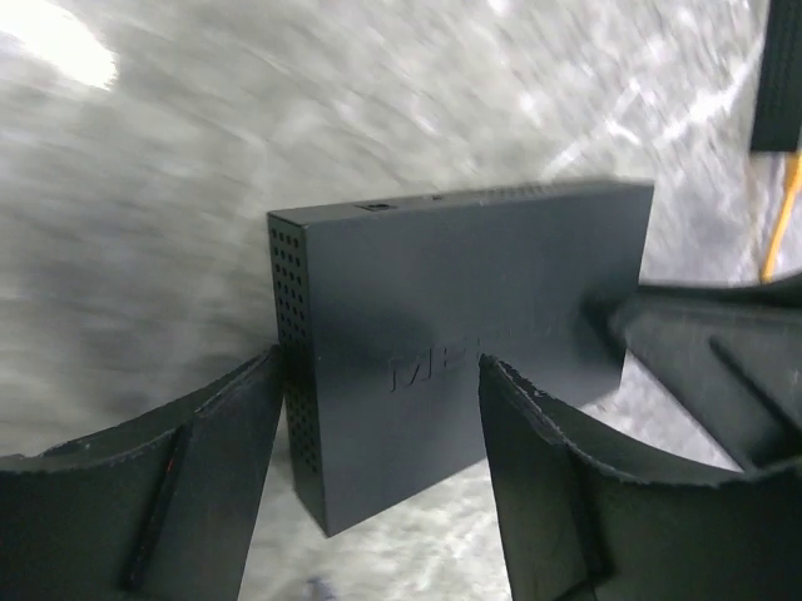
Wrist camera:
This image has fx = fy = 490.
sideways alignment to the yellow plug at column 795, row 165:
26 centimeters to the right
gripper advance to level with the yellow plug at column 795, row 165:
20 centimeters
